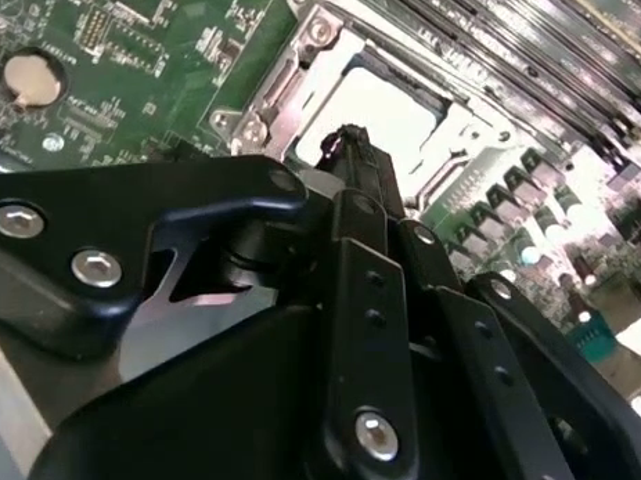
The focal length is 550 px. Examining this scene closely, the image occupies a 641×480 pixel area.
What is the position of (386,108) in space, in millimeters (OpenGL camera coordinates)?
(24, 48, -199)

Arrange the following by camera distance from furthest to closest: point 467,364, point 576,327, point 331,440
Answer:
1. point 576,327
2. point 467,364
3. point 331,440

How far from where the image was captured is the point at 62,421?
6.2 cm

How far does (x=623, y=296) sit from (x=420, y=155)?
0.381 ft

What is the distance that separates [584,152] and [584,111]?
0.019 m

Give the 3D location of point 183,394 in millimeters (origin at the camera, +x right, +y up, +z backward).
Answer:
(-17, -19, -68)

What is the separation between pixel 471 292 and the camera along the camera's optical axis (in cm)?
12.1

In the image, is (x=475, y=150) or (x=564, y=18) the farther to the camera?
(x=475, y=150)

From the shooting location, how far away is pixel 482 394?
8.1 cm

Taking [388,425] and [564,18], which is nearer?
[388,425]

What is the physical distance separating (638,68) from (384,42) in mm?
94

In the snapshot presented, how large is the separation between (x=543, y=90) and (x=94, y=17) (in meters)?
0.165

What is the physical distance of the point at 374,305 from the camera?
8.9 centimetres

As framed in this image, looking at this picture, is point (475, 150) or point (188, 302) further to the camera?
point (475, 150)

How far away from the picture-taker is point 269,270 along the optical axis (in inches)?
4.47

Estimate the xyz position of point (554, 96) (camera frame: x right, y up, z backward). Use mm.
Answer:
(88, 54, -201)

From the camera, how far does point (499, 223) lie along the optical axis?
0.230 metres

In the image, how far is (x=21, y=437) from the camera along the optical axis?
7.0cm

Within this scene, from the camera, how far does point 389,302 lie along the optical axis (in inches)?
3.60

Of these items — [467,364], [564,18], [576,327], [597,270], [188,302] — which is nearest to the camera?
[467,364]

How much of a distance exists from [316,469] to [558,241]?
207 mm

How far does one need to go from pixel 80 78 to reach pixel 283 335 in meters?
0.164

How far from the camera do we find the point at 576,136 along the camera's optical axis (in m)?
0.209
